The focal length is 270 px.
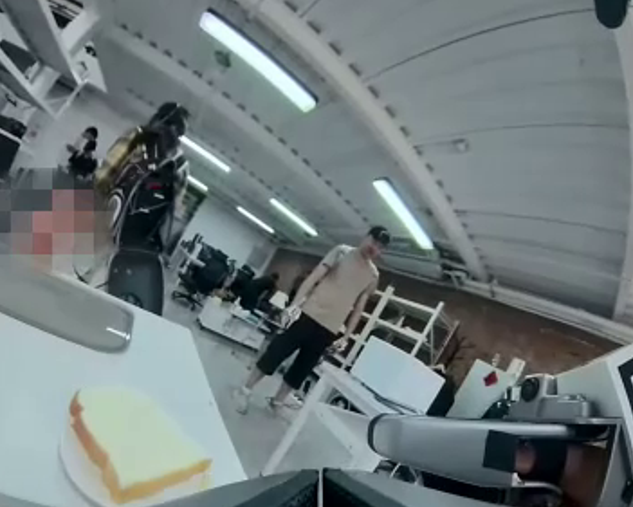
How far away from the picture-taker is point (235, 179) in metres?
5.508

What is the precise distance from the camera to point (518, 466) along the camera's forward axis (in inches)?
3.20

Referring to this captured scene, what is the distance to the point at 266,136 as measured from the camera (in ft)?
12.923

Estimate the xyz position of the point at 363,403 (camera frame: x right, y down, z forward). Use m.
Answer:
(0.214, 0.660, 1.079)

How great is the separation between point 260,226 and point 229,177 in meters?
1.159

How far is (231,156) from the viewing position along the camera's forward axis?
17.297ft

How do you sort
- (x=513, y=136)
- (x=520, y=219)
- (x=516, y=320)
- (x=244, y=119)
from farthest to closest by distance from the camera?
(x=244, y=119)
(x=516, y=320)
(x=520, y=219)
(x=513, y=136)

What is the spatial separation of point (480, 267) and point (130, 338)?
4207 mm

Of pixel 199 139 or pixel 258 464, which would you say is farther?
pixel 199 139

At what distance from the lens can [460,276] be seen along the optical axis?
12.169 ft

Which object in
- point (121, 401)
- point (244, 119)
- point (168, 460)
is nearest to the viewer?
point (168, 460)

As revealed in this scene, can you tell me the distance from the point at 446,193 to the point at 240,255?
407.2 centimetres

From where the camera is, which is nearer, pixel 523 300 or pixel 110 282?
pixel 110 282

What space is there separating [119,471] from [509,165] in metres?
2.876

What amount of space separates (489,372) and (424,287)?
2037mm

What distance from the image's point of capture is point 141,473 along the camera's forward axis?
14.6 centimetres

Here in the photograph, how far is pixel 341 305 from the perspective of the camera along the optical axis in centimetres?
221.1

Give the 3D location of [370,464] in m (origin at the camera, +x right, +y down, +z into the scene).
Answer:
(0.226, 0.843, 0.874)

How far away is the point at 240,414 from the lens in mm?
1877

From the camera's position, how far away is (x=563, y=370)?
2.310 m

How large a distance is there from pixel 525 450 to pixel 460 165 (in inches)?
115.84

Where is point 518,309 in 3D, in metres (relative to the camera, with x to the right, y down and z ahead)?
(2.745, 0.613, 3.161)

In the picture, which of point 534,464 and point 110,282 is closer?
point 534,464
